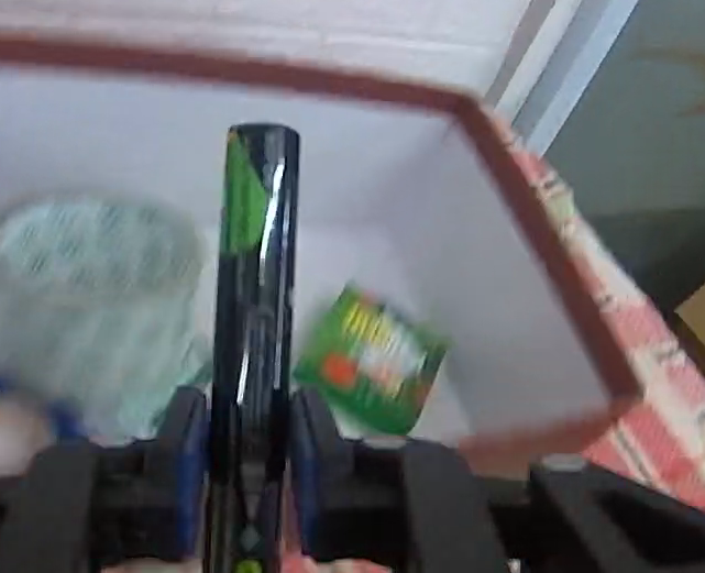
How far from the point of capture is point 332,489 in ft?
0.343

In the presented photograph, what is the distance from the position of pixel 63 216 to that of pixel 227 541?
8.91 inches

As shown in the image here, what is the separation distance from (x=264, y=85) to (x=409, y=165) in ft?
0.337

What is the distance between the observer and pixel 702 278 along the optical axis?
1.409 metres

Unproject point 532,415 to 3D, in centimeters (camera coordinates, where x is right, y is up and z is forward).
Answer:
(8.2, -5.9, 36.3)

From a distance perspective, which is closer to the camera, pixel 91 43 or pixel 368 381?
pixel 91 43

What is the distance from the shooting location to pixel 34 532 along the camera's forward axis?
3.04 inches

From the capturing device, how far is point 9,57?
0.288 metres

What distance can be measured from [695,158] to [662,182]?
6.4 centimetres

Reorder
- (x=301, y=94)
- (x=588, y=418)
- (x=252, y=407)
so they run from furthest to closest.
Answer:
(x=301, y=94) > (x=588, y=418) > (x=252, y=407)

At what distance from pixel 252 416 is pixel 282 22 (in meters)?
0.476

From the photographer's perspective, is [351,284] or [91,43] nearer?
[91,43]

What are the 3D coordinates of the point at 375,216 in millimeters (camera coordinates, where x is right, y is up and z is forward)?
(13, 39, 453)

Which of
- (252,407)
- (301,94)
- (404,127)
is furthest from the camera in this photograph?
(404,127)

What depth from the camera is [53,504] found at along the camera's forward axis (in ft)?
0.274

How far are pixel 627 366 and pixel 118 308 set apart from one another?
0.657 feet

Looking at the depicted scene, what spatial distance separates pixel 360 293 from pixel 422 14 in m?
0.312

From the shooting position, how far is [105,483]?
0.327 ft

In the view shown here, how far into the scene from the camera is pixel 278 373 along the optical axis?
140 mm

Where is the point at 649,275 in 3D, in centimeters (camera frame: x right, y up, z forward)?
(47.7, 1.1, 125.2)

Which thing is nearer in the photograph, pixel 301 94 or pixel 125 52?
pixel 125 52

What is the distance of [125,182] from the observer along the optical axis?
368 mm

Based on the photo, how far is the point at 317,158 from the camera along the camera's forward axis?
0.402 m
